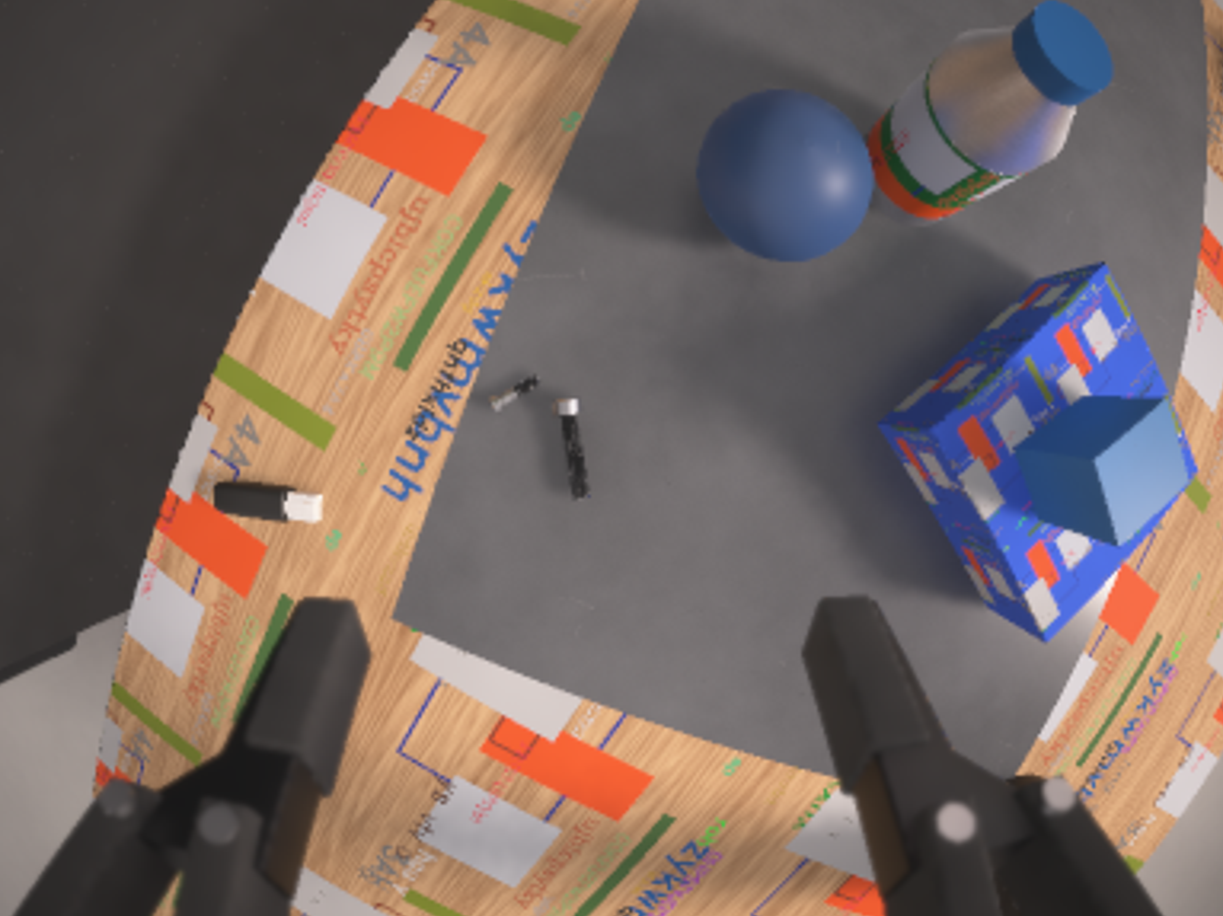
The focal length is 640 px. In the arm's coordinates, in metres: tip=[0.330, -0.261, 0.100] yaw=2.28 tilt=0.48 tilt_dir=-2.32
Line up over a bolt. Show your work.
Bolt: pixel (573, 445)
Where the gripper would land: (610, 478)
Gap right in the picture ≈ -0.015 m
Gap up in the picture ≈ 0.014 m
Picture right, in the arm's axes = (cos(yaw), sin(yaw)) = (cos(2.28), sin(2.28)) = (-0.651, 0.759)
Picture up, in the arm's axes = (-sin(yaw), cos(yaw)) = (-0.759, -0.651)
Move = gap right · picture right + gap up · picture up = -0.015 · (-0.651, 0.759) + 0.014 · (-0.759, -0.651) = (-0.001, -0.020) m
Goal = tip + move = (0.330, -0.261) + (-0.001, -0.020) = (0.329, -0.281) m
Length of the move = √((-0.001)² + (-0.020)²) = 0.02002 m
Lined up before moving (within 0.02 m)? 0.02002 ≥ 0.02, so no
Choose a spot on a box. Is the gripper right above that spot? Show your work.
Box: pixel (1007, 406)
Where the gripper would land: (610, 478)
Gap right in the picture ≈ 0.149 m
Gap up in the picture ≈ 0.033 m
Picture right, in the arm's axes = (cos(yaw), sin(yaw)) = (cos(2.28), sin(2.28)) = (-0.651, 0.759)
Picture up, in the arm's axes = (-sin(yaw), cos(yaw)) = (-0.759, -0.651)
Move = gap right · picture right + gap up · picture up = 0.149 · (-0.651, 0.759) + 0.033 · (-0.759, -0.651) = (-0.122, 0.092) m
Goal = tip + move = (0.330, -0.261) + (-0.122, 0.092) = (0.208, -0.169) m
Length of the move = √((-0.122)² + 0.092²) = 0.153 m
Lined up (within 0.02 m)? 0.153 ≥ 0.02, so no
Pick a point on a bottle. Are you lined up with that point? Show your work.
Bottle: pixel (985, 113)
Where the gripper would land: (610, 478)
Gap right in the picture ≈ 0.117 m
Gap up in the picture ≈ 0.125 m
Picture right, in the arm's axes = (cos(yaw), sin(yaw)) = (cos(2.28), sin(2.28)) = (-0.651, 0.759)
Picture up, in the arm's axes = (-sin(yaw), cos(yaw)) = (-0.759, -0.651)
Move = gap right · picture right + gap up · picture up = 0.117 · (-0.651, 0.759) + 0.125 · (-0.759, -0.651) = (-0.171, 0.007) m
Goal = tip + move = (0.330, -0.261) + (-0.171, 0.007) = (0.159, -0.254) m
Length of the move = √((-0.171)² + 0.007²) = 0.171 m
Lined up (within 0.02 m)? 0.171 ≥ 0.02, so no
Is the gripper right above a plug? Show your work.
Plug: pixel (266, 502)
Where the gripper would land: (610, 478)
Gap right in the picture ≈ -0.152 m
Gap up in the picture ≈ -0.011 m
Picture right, in the arm's axes = (cos(yaw), sin(yaw)) = (cos(2.28), sin(2.28)) = (-0.651, 0.759)
Picture up, in the arm's axes = (-sin(yaw), cos(yaw)) = (-0.759, -0.651)
Move = gap right · picture right + gap up · picture up = -0.152 · (-0.651, 0.759) + (-0.011) · (-0.759, -0.651) = (0.107, -0.108) m
Goal = tip + move = (0.330, -0.261) + (0.107, -0.108) = (0.437, -0.369) m
Length of the move = √(0.107² + (-0.108)²) = 0.152 m
Lined up (within 0.02 m)? 0.152 ≥ 0.02, so no
